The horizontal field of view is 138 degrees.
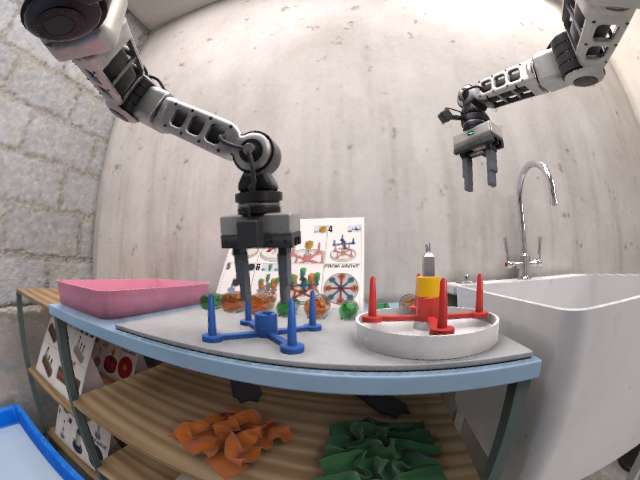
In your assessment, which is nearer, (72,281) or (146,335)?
(146,335)

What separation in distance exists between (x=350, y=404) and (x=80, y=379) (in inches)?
33.35

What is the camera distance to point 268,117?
951 millimetres

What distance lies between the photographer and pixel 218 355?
302 millimetres

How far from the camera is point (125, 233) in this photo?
1.05m

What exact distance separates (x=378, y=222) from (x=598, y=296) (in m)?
0.82

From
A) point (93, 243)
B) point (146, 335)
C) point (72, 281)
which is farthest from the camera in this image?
point (93, 243)

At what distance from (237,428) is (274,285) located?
386mm

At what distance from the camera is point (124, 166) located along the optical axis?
1.10 meters

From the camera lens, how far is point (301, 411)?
57.9 cm

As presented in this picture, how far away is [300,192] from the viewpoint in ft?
2.94

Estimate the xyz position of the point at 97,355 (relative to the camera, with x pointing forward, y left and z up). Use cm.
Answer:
(78.2, 95.9, -49.8)

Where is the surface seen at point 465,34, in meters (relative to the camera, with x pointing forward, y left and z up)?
(0.828, -0.667, 0.941)

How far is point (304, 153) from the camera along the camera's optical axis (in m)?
0.91

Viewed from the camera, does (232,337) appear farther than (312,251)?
No

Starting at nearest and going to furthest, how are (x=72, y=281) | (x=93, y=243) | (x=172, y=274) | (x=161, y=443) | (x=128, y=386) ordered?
(x=161, y=443) → (x=72, y=281) → (x=128, y=386) → (x=172, y=274) → (x=93, y=243)

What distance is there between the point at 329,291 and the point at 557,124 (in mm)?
1153

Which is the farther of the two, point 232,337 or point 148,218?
point 148,218

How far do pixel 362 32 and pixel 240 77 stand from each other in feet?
1.92

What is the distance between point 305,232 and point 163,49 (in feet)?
5.15

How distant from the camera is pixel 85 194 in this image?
1.05 m

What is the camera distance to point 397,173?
83.8 centimetres

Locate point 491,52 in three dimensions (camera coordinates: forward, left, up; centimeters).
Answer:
(79.9, -76.5, 83.7)
